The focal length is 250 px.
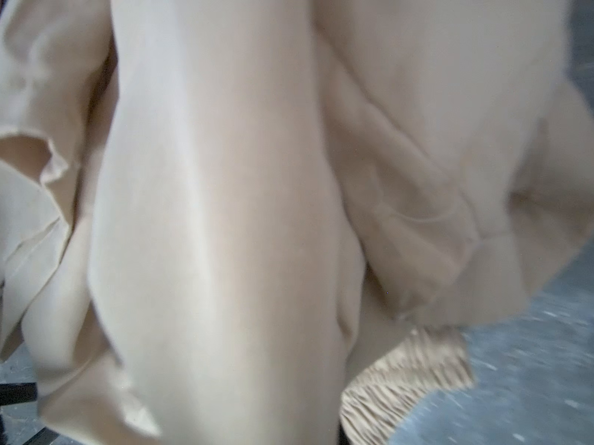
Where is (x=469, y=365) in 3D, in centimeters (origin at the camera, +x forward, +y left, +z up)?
(13.2, -9.4, -7.3)

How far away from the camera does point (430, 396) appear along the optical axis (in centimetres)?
13.9

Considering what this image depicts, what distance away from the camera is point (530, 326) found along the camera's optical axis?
12.5 centimetres

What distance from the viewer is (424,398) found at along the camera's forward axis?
140 mm

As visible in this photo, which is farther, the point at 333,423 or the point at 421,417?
the point at 421,417

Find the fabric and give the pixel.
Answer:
[231,211]

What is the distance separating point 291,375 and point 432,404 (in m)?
0.12

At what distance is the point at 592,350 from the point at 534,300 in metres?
0.03

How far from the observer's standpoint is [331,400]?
0.234 feet

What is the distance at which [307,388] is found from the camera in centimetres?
7.3

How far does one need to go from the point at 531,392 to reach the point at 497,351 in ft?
0.08

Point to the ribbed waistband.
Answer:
(405,381)

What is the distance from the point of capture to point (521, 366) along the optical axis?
0.13 meters

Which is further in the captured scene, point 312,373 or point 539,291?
point 539,291

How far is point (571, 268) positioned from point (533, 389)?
62mm

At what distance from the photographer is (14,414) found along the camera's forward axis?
0.22 m

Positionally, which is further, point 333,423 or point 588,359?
point 588,359

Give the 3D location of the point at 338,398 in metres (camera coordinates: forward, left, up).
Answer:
(0.075, -0.012, -0.050)

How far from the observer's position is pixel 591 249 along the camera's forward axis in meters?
0.12
